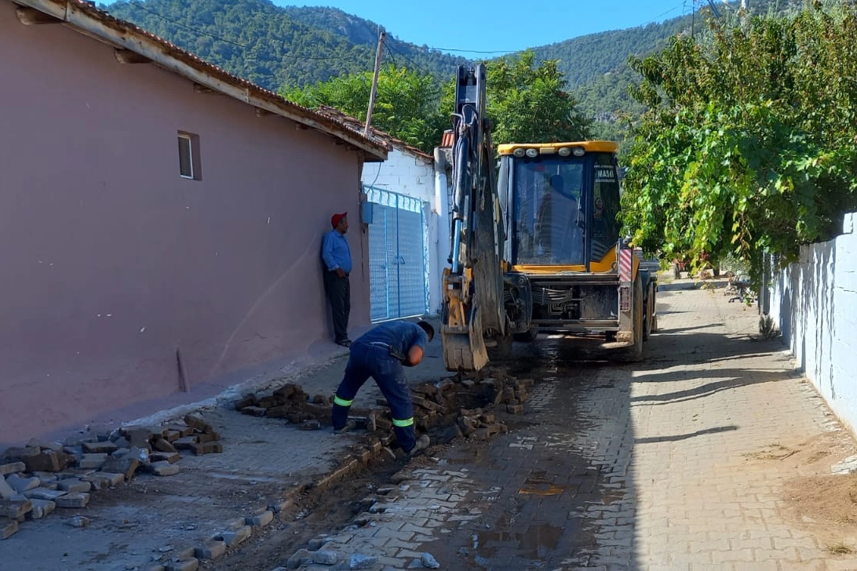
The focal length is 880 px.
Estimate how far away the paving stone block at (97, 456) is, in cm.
683.6
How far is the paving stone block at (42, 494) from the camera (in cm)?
606.6
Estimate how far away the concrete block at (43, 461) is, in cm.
661.3
